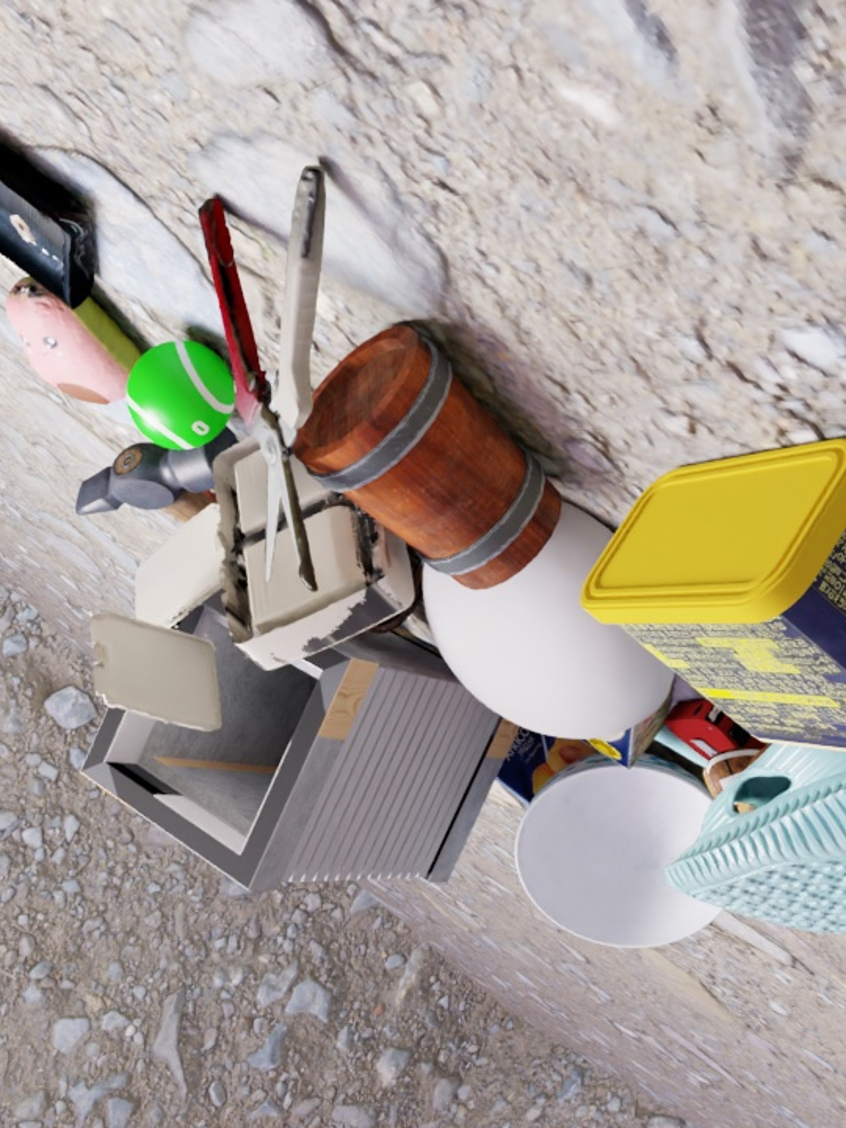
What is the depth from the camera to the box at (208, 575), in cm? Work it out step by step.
Opposite edges: (294, 458), (112, 706)
Actual size across the view ≈ 16.6 cm
Size in pixels = √((294 − 112)² + (706 − 458)²) = 308 px
Focal length ≈ 1440 px
Distance = focal length × actual size / size in pixels = 1440 × 16.6 / 308 = 77.6 cm
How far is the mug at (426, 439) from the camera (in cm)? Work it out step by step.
Opposite edges: (335, 368), (530, 562)
Actual size across the view ≈ 13.3 cm
Size in pixels = √((530 − 335)² + (562 − 368)²) = 275 px
Distance = focal length × actual size / size in pixels = 1440 × 13.3 / 275 = 69.6 cm
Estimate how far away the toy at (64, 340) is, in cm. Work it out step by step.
Opposite edges: (5, 306), (140, 354)
Actual size across the view ≈ 9.4 cm
Size in pixels = √((140 − 5)² + (354 − 306)²) = 143 px
Distance = focal length × actual size / size in pixels = 1440 × 9.4 / 143 = 94.7 cm
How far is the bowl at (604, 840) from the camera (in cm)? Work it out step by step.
Opposite edges: (514, 839), (695, 838)
Actual size across the view ≈ 12.3 cm
Size in pixels = √((695 − 514)² + (839 − 838)²) = 181 px
Distance = focal length × actual size / size in pixels = 1440 × 12.3 / 181 = 97.9 cm
